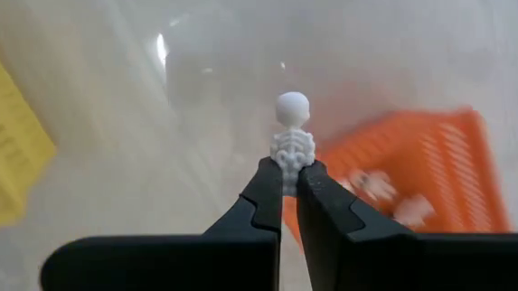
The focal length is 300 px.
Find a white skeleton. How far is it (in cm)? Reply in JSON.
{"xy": [293, 143], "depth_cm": 10.9}
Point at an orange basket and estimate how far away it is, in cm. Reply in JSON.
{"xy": [424, 146], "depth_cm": 20.3}
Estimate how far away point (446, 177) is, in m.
0.200
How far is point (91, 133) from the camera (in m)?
0.186
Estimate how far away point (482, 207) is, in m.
0.181
